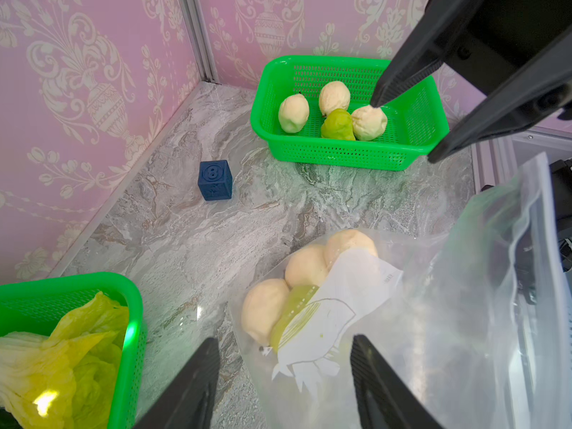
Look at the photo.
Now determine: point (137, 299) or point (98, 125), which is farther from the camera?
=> point (98, 125)
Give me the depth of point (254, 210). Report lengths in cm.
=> 48.3
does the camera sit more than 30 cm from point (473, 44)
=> No.
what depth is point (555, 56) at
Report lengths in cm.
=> 8.4
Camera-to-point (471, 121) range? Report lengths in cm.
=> 9.2
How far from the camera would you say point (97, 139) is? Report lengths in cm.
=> 46.3
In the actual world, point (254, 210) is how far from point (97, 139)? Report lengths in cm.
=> 32.9
